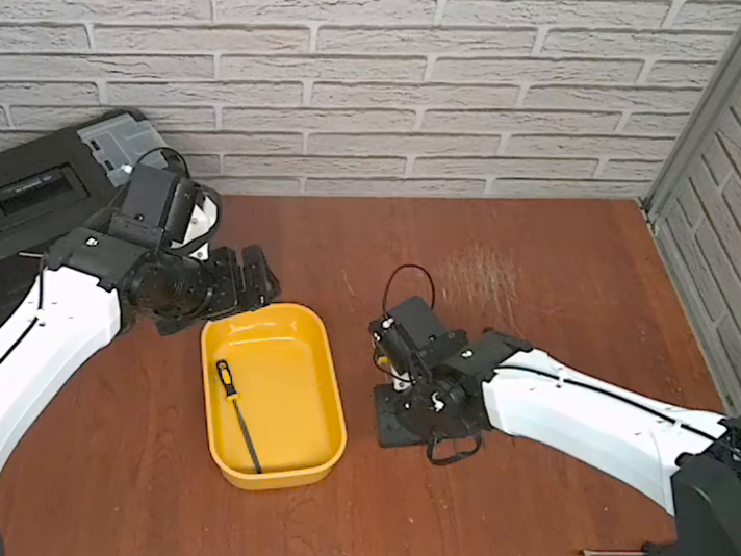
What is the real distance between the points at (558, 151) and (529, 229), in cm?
13.2
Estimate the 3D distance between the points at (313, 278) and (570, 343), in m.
0.376
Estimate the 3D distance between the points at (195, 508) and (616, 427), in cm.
52.7
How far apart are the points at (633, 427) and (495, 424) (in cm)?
12.7
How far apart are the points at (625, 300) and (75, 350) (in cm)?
87.5
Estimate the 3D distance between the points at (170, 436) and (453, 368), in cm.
43.9
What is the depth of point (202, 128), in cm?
116.8
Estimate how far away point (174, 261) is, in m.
0.713
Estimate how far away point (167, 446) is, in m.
0.962
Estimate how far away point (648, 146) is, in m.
1.193
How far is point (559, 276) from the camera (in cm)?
113.4
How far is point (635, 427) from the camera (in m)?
0.529
